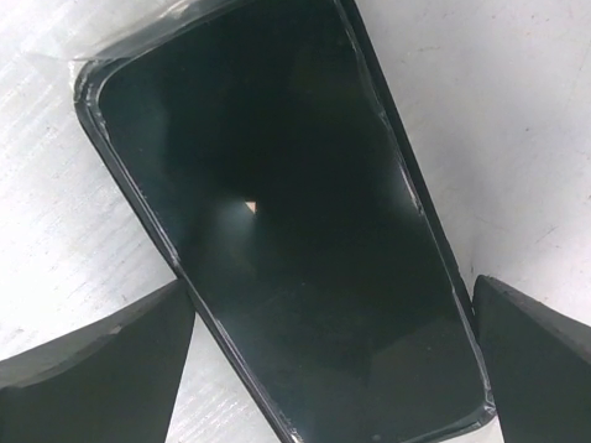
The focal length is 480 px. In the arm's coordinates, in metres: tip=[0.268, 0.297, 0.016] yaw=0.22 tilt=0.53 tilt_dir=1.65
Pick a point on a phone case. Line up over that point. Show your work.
Phone case: pixel (84, 83)
Going straight down, the gripper lands at: (333, 290)
Gap right in the image ≈ -0.062 m
Gap up in the image ≈ 0.062 m
Image right, in the arm's axes = (cos(yaw), sin(yaw)) = (cos(0.22), sin(0.22)) = (0.976, 0.218)
Image up, in the arm's axes = (-sin(yaw), cos(yaw)) = (-0.218, 0.976)
Move = gap right * image right + gap up * image up = -0.062 * (0.976, 0.218) + 0.062 * (-0.218, 0.976) = (-0.074, 0.047) m
Target = tip + move = (0.268, 0.297) + (-0.074, 0.047) = (0.194, 0.344) m
Distance to move = sqrt((-0.074)^2 + 0.047^2) = 0.088 m
Lined up already (within 0.02 m)? 0.088 >= 0.02, so no
